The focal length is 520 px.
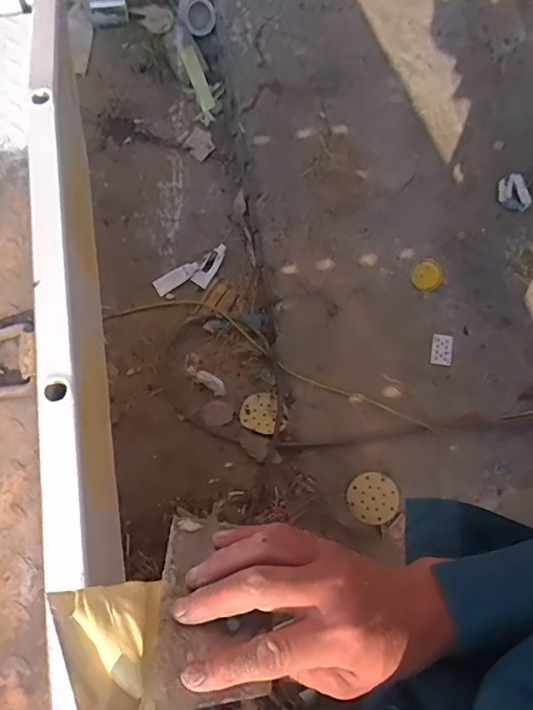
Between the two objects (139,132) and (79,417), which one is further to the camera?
(139,132)

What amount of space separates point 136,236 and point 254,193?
406 mm

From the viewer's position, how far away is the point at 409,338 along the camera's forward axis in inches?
59.29

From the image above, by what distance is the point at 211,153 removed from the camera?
73.83 inches

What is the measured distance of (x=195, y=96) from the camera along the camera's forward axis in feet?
6.348

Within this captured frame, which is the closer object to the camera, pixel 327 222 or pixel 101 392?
pixel 101 392

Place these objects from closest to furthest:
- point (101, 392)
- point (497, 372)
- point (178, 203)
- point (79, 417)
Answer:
point (79, 417) → point (101, 392) → point (497, 372) → point (178, 203)

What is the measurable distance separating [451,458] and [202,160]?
127.4cm

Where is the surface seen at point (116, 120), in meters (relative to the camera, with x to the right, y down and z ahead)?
(-0.515, -0.794, 1.882)

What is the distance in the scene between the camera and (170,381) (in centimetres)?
155.6

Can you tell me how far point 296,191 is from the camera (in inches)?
62.85

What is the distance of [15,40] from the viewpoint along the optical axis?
812mm

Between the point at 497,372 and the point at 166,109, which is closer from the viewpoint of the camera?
the point at 497,372

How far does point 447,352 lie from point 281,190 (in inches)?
26.63

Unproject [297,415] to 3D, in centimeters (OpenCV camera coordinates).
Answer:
(8.8, 17.7, 147.8)

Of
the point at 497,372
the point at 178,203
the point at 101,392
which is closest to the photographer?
the point at 101,392

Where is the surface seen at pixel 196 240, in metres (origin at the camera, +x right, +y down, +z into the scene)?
(-0.226, -0.363, 1.731)

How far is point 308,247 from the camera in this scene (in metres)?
1.545

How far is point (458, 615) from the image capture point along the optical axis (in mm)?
330

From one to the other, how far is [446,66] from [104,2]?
1.260 meters

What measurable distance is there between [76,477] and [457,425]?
1192 mm

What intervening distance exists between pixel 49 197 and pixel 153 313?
1.037 m

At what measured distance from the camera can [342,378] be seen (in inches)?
57.81
